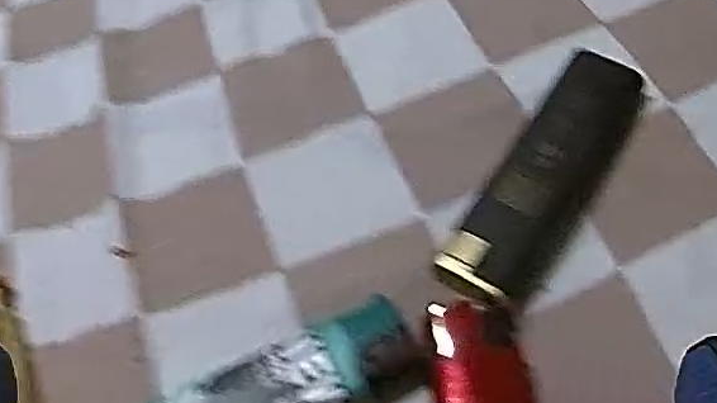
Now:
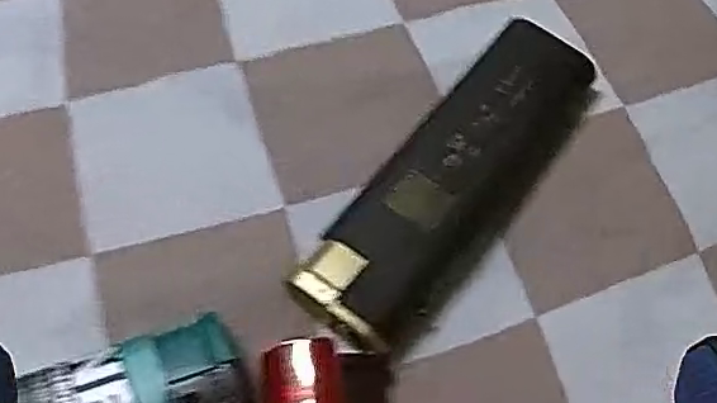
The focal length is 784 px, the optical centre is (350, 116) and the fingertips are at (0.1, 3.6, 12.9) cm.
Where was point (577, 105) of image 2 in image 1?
[634, 108]
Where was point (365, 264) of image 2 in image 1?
[488, 245]
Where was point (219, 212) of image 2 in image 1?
[374, 225]
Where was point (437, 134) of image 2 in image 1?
[529, 146]
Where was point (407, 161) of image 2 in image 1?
[510, 168]
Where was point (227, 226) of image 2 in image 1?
[381, 234]
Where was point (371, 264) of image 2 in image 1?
[493, 245]
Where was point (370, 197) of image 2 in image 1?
[486, 197]
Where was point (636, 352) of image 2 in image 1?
[699, 286]
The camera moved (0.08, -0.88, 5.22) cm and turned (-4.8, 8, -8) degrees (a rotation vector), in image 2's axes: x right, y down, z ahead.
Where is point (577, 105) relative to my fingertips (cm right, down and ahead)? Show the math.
In image 1: (634, 108)
Lens distortion: too large to triangulate
Depth ≈ 16.7 cm
Right of the camera ≈ 5.0 cm
Down from the camera ≈ -0.3 cm
Offset = (right, down, depth) − fingertips = (5.0, -0.3, 16.7) − (0.1, 3.6, 12.9) = (4.9, -3.9, 3.8) cm
Between the fingers? no
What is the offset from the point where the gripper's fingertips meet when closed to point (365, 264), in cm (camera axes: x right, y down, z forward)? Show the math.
In image 1: (488, 245)
Lens distortion: small
Without the rotation = (488, 245) rotated by (4.8, -8, 8) degrees = (362, 187)
Shift in y = 187 − 264 = -77 px
Pixels from centre = 187 − 116 = 71 px
Depth = (focal length × move down − pixels from centre × move ahead) / shift = (784 × (-0.88) − 71 × 5.22) / (-77) = (-689.92 − 370.62) / (-77) = -1060.54 / (-77) = 13.8 cm
Right of the camera = (x − centre x) × depth / focal length = (365 − 350) × 13.8 / 784 = 0.3 cm
Down from the camera = (y − centre y) × depth / focal length = (264 − 116) × 13.8 / 784 = 2.6 cm
Offset = (right, down, depth) − fingertips = (0.3, 2.6, 13.8) − (0.1, 3.6, 12.9) = (0.2, -1.0, 0.9) cm
Between the fingers? maybe
